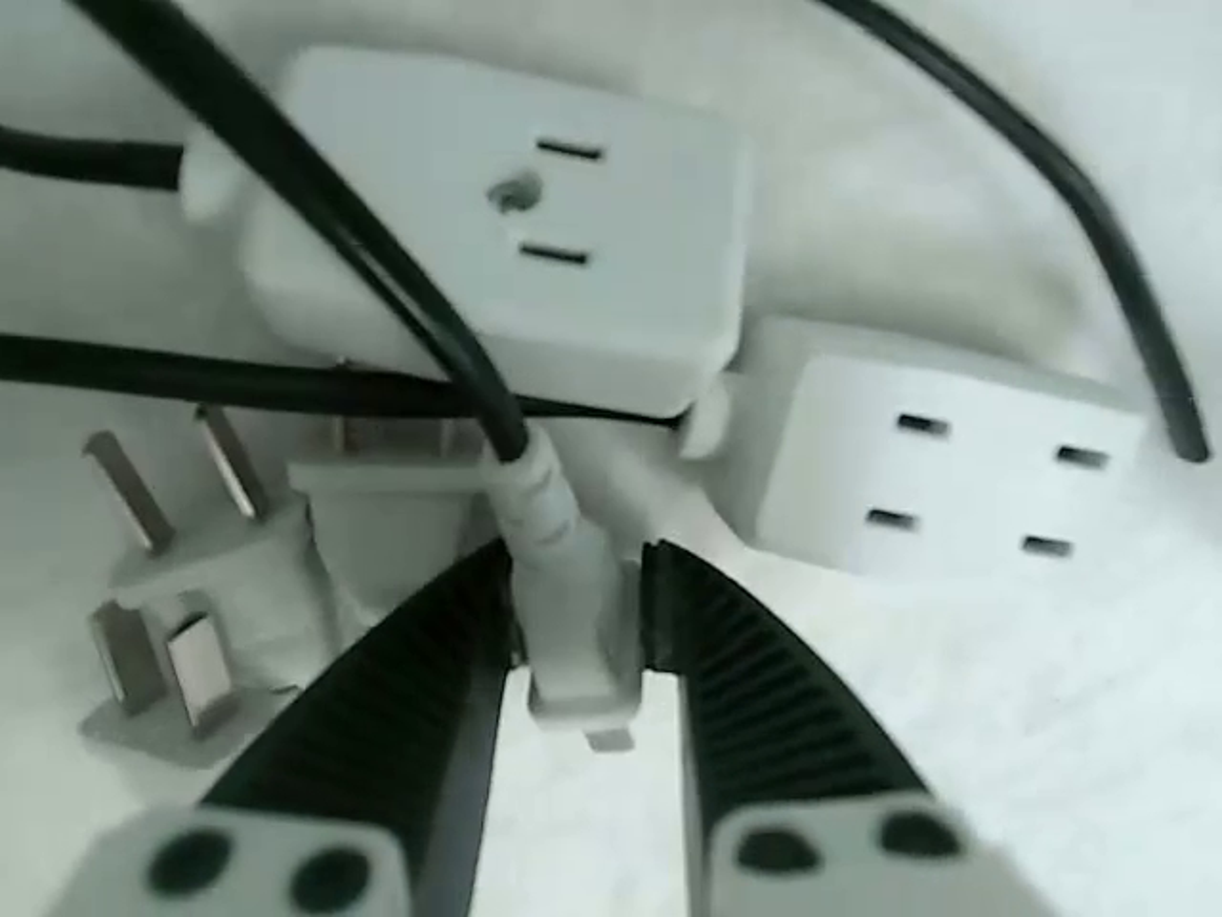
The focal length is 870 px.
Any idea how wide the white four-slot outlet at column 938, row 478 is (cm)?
2.9 cm.
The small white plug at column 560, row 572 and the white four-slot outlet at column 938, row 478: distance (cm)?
4.8 cm.
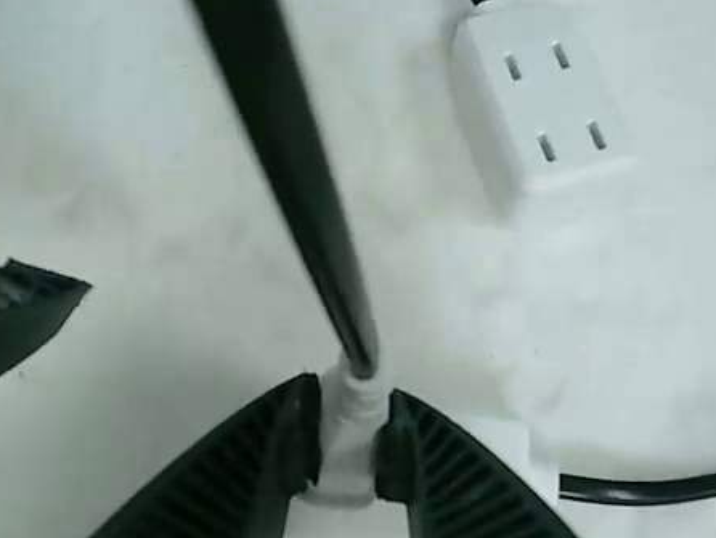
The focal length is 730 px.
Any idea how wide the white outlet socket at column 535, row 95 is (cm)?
3.4 cm.
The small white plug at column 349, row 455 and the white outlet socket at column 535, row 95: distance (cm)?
9.4 cm.
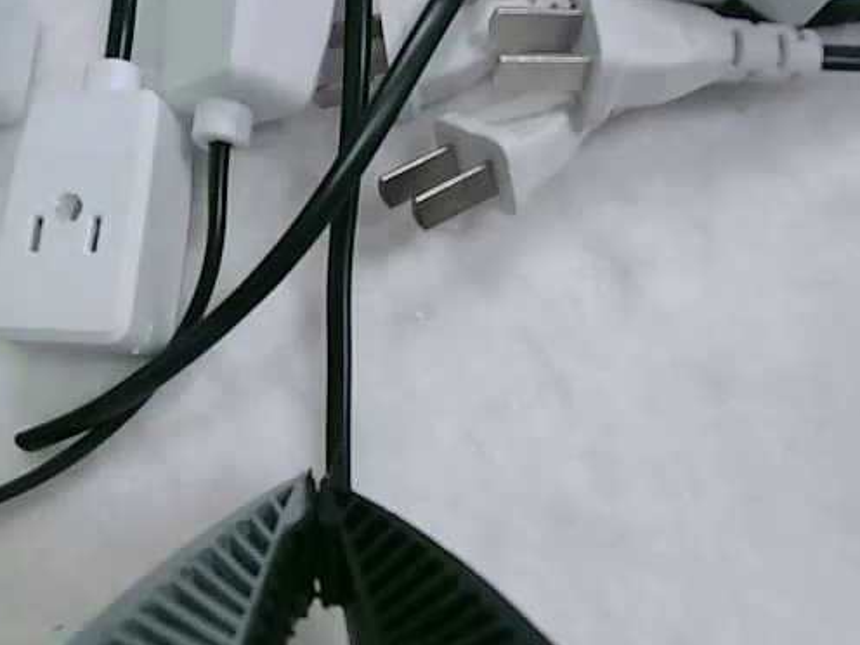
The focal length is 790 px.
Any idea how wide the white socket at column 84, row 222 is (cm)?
2.9 cm.
